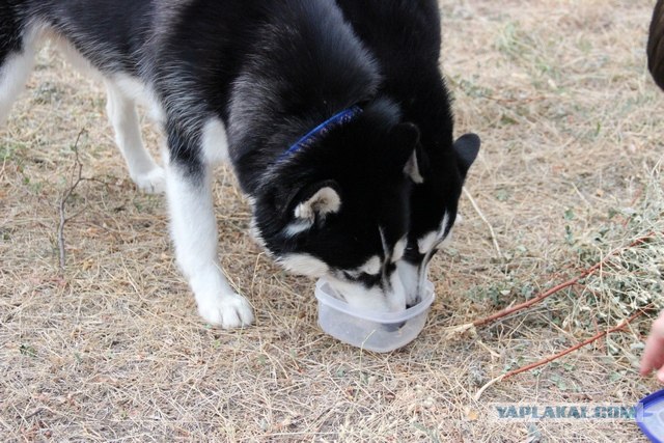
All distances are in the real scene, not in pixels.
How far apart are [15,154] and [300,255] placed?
2.79 meters

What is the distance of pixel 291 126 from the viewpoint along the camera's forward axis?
10.0 ft

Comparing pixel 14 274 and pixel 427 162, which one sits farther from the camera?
pixel 14 274

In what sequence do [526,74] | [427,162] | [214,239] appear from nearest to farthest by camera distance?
1. [427,162]
2. [214,239]
3. [526,74]

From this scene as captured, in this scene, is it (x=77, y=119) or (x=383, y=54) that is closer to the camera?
(x=383, y=54)

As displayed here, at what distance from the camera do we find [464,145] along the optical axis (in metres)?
3.53

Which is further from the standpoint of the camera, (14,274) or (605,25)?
(605,25)

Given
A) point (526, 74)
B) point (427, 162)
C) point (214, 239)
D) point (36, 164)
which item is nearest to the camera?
point (427, 162)

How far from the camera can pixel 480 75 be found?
6.18m

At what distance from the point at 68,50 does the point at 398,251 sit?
7.86 ft

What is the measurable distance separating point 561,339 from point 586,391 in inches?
13.0

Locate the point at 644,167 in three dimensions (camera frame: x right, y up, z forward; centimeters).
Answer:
(201, 35, 480)

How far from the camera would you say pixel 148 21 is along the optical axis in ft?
11.7

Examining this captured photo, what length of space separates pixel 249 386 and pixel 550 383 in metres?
1.33

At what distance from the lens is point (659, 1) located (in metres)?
2.71

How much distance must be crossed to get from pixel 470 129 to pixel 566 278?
1.91 m

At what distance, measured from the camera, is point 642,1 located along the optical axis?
734cm

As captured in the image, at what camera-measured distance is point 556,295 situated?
3.75 metres

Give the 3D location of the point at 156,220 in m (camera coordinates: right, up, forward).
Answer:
(-1.06, 0.01, 4.49)

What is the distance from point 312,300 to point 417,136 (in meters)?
1.31

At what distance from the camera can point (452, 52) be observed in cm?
655

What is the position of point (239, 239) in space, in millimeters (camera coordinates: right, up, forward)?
(-542, -103, 4348)

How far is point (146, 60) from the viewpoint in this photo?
12.0ft
